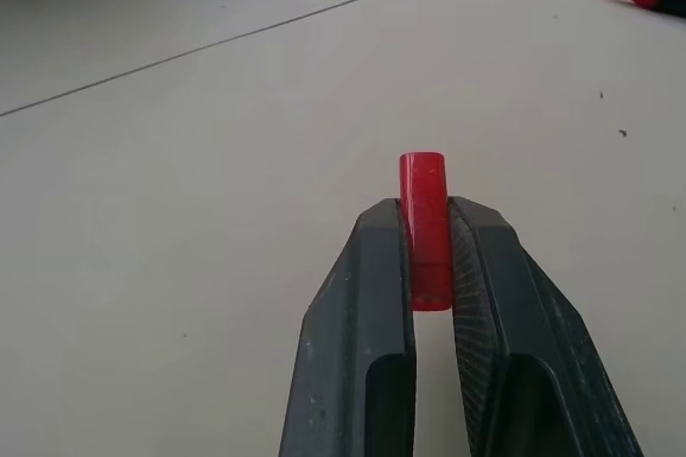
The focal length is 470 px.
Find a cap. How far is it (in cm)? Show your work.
Location: (424, 229)
Edge pixels: (420, 152), (432, 310)
Apparent span = sqrt((432 - 420)**2 + (310 - 152)**2) = 158 px
Actual span ~ 3.4 cm
Depth = focal length * actual span / apparent span = 470 * 3.4 / 158 = 10.1 cm
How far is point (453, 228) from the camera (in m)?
0.09
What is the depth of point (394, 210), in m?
0.09
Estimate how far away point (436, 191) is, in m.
0.10
